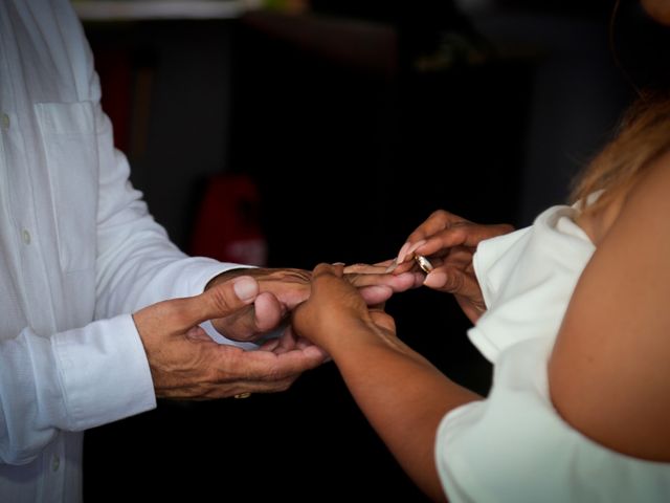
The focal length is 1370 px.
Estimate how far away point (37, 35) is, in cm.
145.6
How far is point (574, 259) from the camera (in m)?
1.16
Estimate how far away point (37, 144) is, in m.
1.42
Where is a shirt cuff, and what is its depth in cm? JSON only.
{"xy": [103, 372], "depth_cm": 134.0}
